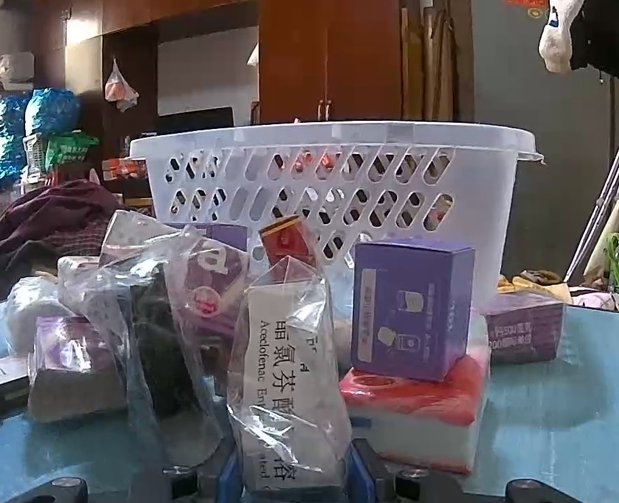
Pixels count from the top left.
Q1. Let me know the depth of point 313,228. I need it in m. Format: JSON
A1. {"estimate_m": 0.311}

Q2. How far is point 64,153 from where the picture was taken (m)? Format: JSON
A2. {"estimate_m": 2.916}

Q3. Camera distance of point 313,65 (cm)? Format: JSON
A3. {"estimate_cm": 251.9}

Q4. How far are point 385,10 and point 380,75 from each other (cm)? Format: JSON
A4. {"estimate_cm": 34.8}

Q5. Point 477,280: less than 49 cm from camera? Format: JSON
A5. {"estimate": true}

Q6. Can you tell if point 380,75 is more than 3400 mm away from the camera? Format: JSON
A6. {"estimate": false}

